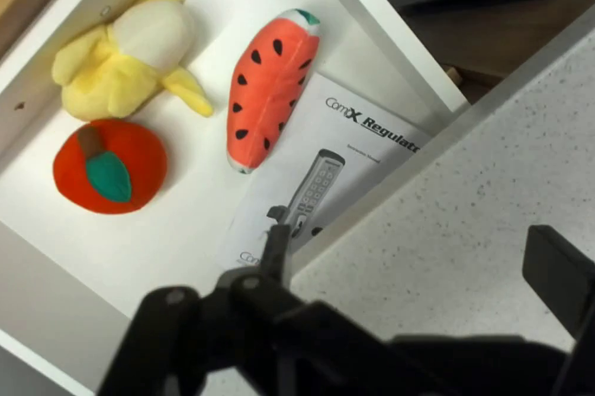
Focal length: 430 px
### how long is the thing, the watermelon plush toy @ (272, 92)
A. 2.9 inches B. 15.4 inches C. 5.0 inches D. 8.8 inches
C

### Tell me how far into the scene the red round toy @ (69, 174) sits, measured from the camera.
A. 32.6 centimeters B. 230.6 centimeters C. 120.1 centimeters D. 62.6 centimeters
A

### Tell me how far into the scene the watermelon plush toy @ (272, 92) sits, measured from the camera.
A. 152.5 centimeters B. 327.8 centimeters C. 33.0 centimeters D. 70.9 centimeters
C

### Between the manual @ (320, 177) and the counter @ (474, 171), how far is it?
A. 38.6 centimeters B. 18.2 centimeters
B

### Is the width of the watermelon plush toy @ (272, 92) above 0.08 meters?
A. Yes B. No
B

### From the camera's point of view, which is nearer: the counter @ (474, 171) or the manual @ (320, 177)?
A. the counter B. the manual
A

